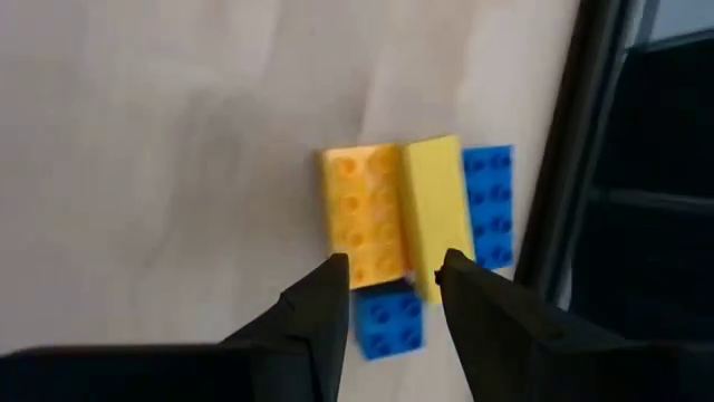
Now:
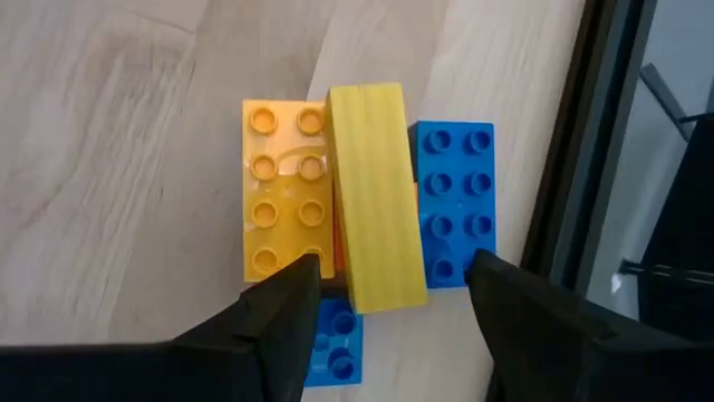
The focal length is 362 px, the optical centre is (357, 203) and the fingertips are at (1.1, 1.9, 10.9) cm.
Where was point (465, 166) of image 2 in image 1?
[492, 182]
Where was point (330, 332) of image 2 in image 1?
[404, 316]
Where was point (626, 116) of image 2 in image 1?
[604, 130]
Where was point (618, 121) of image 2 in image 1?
[598, 133]
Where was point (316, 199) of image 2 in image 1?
[387, 223]
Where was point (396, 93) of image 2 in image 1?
[453, 146]
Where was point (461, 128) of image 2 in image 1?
[489, 153]
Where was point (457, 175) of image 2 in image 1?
[487, 189]
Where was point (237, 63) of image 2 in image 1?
[302, 105]
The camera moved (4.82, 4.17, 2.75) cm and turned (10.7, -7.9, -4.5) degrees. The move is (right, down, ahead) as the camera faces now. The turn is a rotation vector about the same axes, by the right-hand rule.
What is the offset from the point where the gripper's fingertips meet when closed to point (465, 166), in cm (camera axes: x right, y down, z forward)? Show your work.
In image 1: (492, 182)
Lens distortion: small
Corrected for the turn = (492, 182) rotated by (-10.7, 7.9, 4.5) degrees = (553, 264)
Shift in y = 264 - 166 = 98 px
Pixels from centre = 264 - 203 = 61 px
Depth = (focal length * move down - pixels from centre * move ahead) / shift = (362 * 4.17 - 61 * 2.75) / 98 = (1509.54 - 167.75) / 98 = 1341.79 / 98 = 13.7 cm
Right of the camera = (x - centre x) * depth / focal length = (465 - 357) * 13.7 / 362 = 4.1 cm
Down from the camera = (y - centre y) * depth / focal length = (166 - 203) * 13.7 / 362 = -1.4 cm
Offset = (right, down, depth) - fingertips = (4.1, -1.4, 13.7) - (1.1, 1.9, 10.9) = (3.0, -3.3, 2.8) cm
Between the fingers? no
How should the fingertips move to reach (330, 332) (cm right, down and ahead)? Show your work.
In image 1: (404, 316)
Lens distortion: small
Corrected for the turn = (404, 316) rotated by (-10.7, 7.9, 4.5) degrees = (449, 406)
Shift in x = 449 - 330 = 119 px
Pixels from centre = 449 - 357 = 92 px
Depth = (focal length * move right - pixels from centre * move ahead) / shift = (362 * 4.82 - 92 * 2.75) / 119 = (1744.84 - 253) / 119 = 1491.84 / 119 = 12.5 cm
Right of the camera = (x - centre x) * depth / focal length = (330 - 357) * 12.5 / 362 = -0.9 cm
Down from the camera = (y - centre y) * depth / focal length = (332 - 203) * 12.5 / 362 = 4.5 cm
Offset = (right, down, depth) - fingertips = (-0.9, 4.5, 12.5) - (1.1, 1.9, 10.9) = (-2.0, 2.6, 1.6) cm
Between the fingers? no
